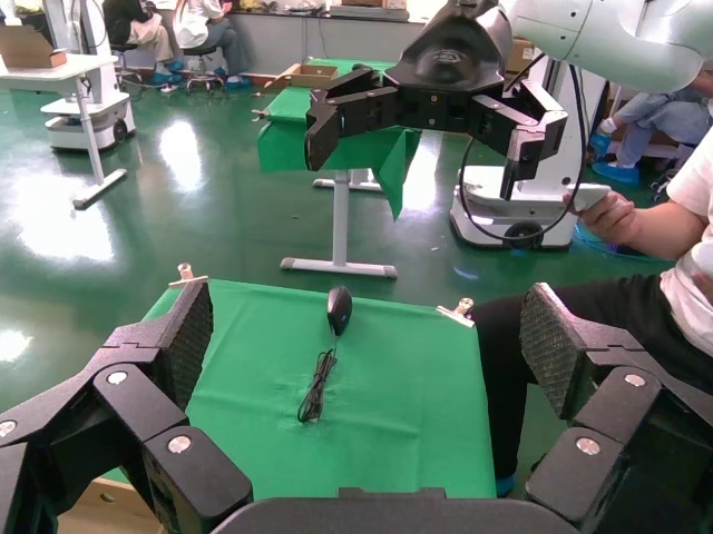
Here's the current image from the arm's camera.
1. Is point [375, 326] nearer the camera than point [559, 352] is? Return JSON.
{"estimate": false}
2. Is point [427, 228] nearer to the camera than point [227, 28], or the other way round? Return JSON.
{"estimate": "point [427, 228]"}
3. camera distance: point [93, 119] less than point [186, 75]? Return JSON.
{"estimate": true}
4. Point [559, 352] is how far from point [227, 28] in cm? Return JSON.
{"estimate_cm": 533}
5. What's the range from the camera to point [435, 393] in cm? Return JSON.
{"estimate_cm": 74}
6. Distance between point [427, 228] and point [375, 326] please
Answer in cm. Return JSON.
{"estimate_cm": 174}
7. Distance, point [93, 119] to point [435, 393] in cm? Return JSON.
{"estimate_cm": 333}
